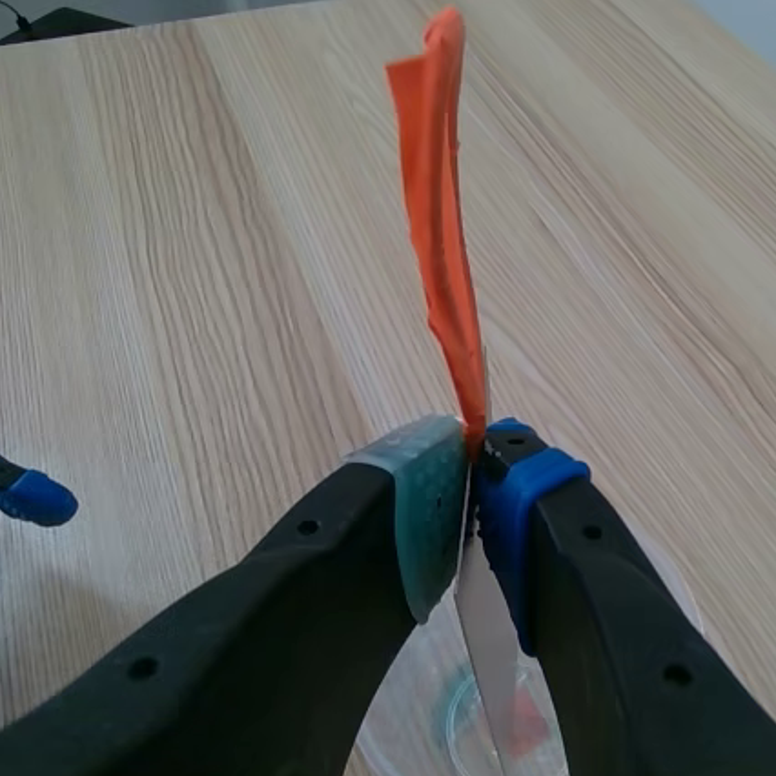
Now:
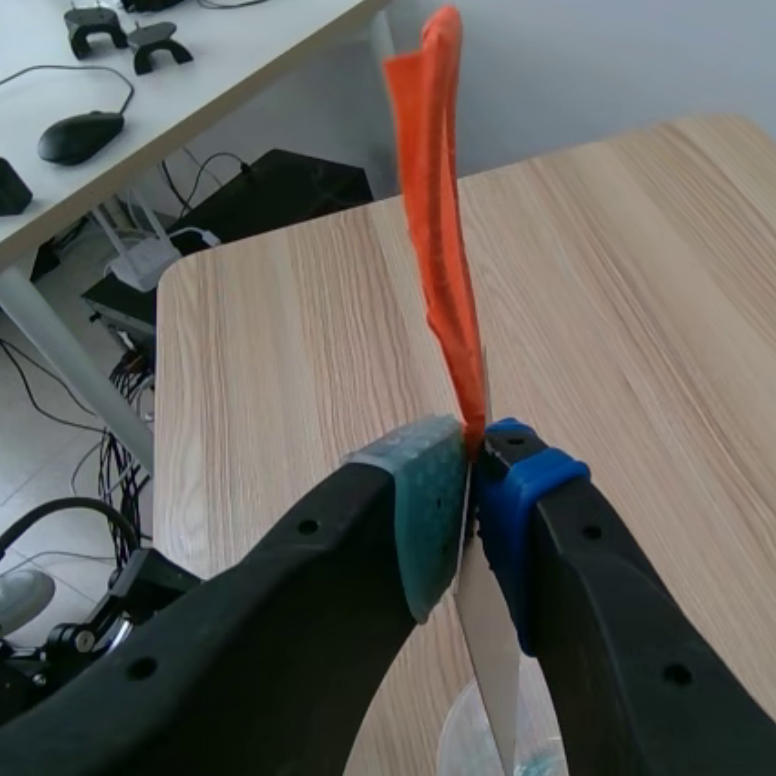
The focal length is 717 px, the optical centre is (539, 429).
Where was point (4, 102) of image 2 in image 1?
out of view
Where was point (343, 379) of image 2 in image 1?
[163, 212]
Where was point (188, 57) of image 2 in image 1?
out of view
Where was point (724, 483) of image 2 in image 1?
[670, 332]
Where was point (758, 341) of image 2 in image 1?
[691, 186]
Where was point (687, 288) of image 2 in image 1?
[604, 129]
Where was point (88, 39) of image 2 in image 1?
out of view
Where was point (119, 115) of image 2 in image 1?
out of view
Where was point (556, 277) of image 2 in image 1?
hidden
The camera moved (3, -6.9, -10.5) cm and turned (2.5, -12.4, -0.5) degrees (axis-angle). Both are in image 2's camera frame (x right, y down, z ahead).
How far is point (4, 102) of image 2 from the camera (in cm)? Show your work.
Same point in image 1: out of view, so can't triangulate
Depth ≈ 93.4 cm
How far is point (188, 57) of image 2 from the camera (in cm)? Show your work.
Same point in image 1: out of view, so can't triangulate
Depth ≈ 93.3 cm
